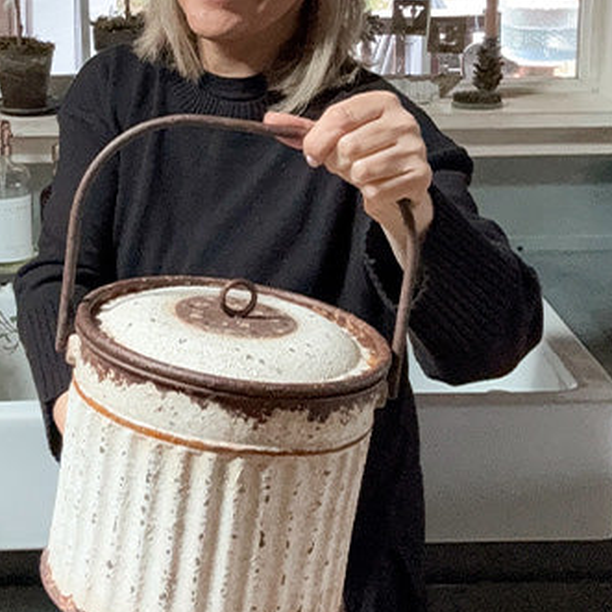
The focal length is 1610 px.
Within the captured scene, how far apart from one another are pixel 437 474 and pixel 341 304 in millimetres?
347

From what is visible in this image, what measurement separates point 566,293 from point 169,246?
84 cm

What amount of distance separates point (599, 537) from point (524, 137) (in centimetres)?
73

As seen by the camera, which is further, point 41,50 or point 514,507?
point 41,50

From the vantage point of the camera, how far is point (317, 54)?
1.58 m

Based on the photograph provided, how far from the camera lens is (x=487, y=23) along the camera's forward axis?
246 centimetres

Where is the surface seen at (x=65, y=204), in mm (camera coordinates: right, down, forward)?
(-237, -100, 1571)

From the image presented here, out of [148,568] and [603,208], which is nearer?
[148,568]

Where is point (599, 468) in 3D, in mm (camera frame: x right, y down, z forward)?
(324, 179, 1795)

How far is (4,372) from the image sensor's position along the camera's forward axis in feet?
6.88

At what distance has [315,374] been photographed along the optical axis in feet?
3.57

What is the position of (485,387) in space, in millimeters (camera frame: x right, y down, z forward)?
(238, 108, 2148)

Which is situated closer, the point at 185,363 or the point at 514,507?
the point at 185,363

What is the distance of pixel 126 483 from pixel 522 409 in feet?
2.49

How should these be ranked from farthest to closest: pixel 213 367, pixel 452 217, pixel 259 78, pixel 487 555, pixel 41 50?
pixel 41 50
pixel 487 555
pixel 259 78
pixel 452 217
pixel 213 367

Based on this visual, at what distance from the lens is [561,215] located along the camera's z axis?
2422mm

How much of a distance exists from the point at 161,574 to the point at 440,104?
1.40 m

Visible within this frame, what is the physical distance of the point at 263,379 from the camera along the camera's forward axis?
1.06 metres

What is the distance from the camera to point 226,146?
1551mm

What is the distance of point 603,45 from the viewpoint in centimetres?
246

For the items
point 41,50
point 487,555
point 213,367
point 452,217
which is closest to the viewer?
point 213,367

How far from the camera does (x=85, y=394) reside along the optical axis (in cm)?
111

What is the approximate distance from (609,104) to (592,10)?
0.51ft
